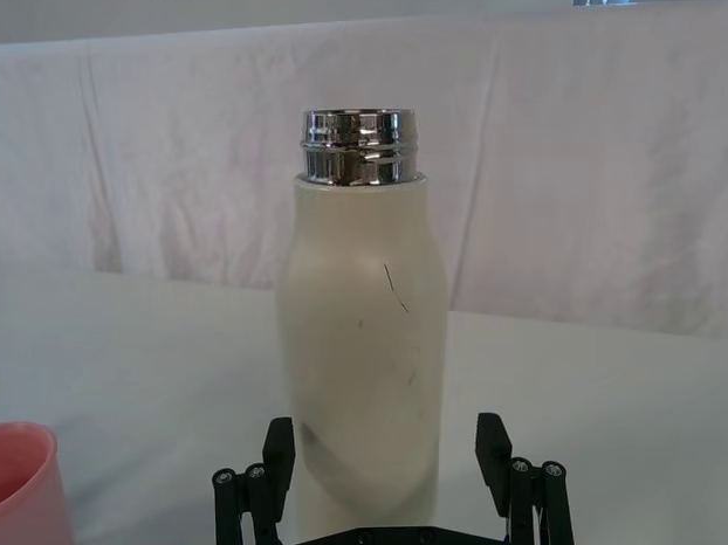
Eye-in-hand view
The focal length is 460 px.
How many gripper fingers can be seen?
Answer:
Two gripper fingers can be seen.
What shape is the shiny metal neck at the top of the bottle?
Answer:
It is a short cylinder with raised rings around it.
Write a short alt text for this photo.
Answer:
A scratched, cream-coloured bottle with no cap stands on a white surface between the fingers of a black gripper.
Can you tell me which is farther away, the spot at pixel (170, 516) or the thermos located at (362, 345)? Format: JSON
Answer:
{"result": "spot at pixel (170, 516)"}
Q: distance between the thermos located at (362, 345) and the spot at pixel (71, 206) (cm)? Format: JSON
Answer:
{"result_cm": 73.0}
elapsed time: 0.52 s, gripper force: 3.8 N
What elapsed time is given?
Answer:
0.52 s
